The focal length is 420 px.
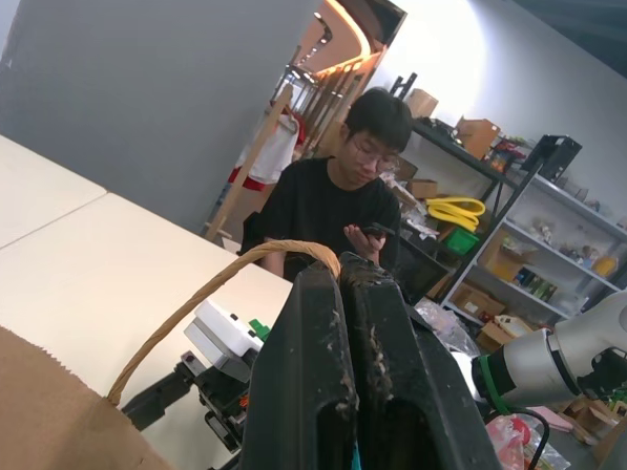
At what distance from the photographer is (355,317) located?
7.1 centimetres

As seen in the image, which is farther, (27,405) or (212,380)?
(212,380)

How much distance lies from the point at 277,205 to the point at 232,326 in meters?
0.77

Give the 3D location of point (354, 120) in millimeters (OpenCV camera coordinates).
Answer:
(95, -267, 969)

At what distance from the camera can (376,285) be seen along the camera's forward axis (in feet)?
0.25

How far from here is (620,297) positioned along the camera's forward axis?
0.34 meters

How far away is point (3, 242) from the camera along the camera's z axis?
442 mm

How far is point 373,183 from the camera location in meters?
1.02

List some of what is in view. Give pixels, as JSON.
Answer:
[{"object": "person", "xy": [337, 198]}]

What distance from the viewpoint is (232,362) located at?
258 millimetres

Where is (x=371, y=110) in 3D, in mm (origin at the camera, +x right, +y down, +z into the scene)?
(133, -287, 962)

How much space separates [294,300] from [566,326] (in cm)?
36.7

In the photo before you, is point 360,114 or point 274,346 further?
point 360,114

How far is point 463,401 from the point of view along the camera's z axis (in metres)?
0.06

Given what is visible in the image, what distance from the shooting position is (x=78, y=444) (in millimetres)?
136

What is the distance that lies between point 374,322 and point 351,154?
3.060 ft

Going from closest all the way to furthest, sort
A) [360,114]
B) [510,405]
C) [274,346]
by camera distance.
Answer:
[274,346]
[510,405]
[360,114]

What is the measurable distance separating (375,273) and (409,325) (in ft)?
0.06
